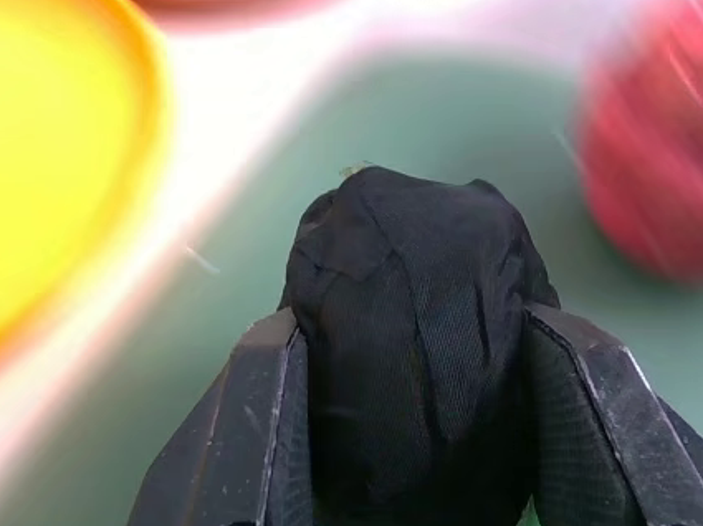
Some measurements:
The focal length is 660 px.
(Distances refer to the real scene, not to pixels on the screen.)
A straight line from the point at (382, 242) to the point at (561, 488) would be 3.7 centimetres long.
The distance between the camera and the point at (480, 235) comes out to 8.8 centimetres.
The direct distance between the point at (101, 379) and the point at (493, 364) works out to 10.8 centimetres.
As the crow flies, the point at (480, 235) to the point at (674, 88) is 9.3 centimetres.
In the depth comparison of the point at (493, 364) and the point at (57, 315), the closer one is the point at (493, 364).
The nearer to the camera, of the point at (101, 379) and the point at (382, 242), is the point at (382, 242).
For the point at (561, 488) versus the point at (674, 88), closer to the camera is the point at (561, 488).
